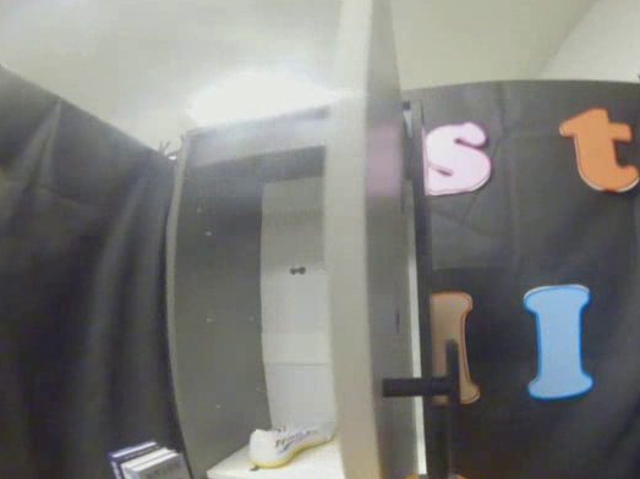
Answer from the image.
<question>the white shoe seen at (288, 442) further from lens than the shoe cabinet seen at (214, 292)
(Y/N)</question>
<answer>N</answer>
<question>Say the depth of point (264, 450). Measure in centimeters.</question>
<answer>It's 54.3 centimeters away.</answer>
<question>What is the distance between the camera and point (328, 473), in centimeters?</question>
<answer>Roughly 50.6 centimeters.</answer>
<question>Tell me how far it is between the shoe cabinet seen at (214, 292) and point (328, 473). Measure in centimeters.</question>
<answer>My estimate is 39.0 centimeters.</answer>
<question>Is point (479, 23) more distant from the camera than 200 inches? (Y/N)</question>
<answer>N</answer>
